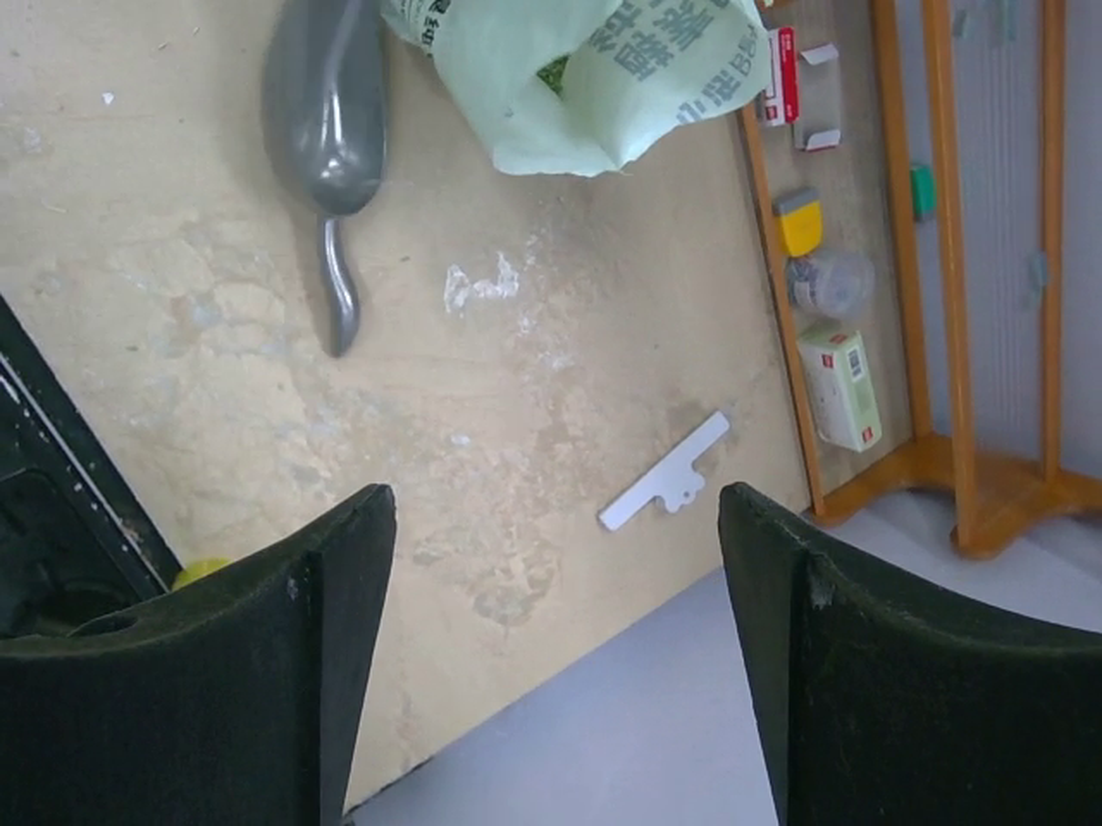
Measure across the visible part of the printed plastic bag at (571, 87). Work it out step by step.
Actual size ≈ 14.3 cm
Endpoints: (446, 87), (763, 87)
Size in pixels = 763 - 446 = 317 px
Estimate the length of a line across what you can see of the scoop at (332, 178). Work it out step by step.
Actual size ≈ 6.2 cm
Endpoints: (279, 178), (381, 178)
Size in pixels = 381 - 279 = 102 px
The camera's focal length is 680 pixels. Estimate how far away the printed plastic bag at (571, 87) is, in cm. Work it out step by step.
Distance from the camera = focal length × actual size / size in pixels = 680 × 14.3 / 317 = 30.7 cm
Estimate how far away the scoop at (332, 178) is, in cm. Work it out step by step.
Distance from the camera = focal length × actual size / size in pixels = 680 × 6.2 / 102 = 41.3 cm
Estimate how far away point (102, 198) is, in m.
0.380
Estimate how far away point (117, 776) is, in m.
0.061
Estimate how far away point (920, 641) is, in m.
0.066
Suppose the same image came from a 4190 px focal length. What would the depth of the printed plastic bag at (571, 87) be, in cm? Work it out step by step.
Distance from the camera = focal length × actual size / size in pixels = 4190 × 14.3 / 317 = 189.0 cm
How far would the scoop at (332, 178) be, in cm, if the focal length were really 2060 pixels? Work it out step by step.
Distance from the camera = focal length × actual size / size in pixels = 2060 × 6.2 / 102 = 125.2 cm
